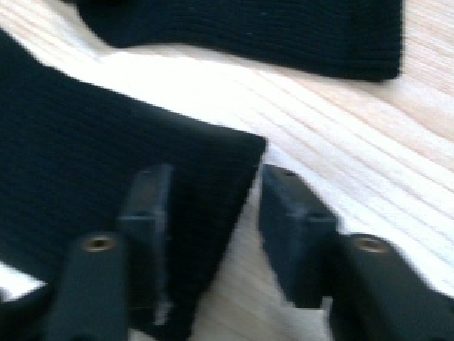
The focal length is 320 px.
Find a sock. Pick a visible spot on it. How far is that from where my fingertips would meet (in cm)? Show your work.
Where the fingertips would meet: pixel (208, 197), depth ≈ 11.2 cm
Sock: pixel (331, 37), depth ≈ 13.7 cm
Ahead = object depth − fingertip depth = 13.7 − 11.2 = 2.5 cm
Right of the fingertips ≈ 5.4 cm
Down from the fingertips ≈ -6.6 cm
Straight-line distance = √(ahead² + right² + down²) = √(2.5² + 5.4² + (-6.6)²) = 8.9 cm
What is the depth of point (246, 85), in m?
0.133
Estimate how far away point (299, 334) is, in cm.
9.8
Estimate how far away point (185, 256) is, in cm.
8.7
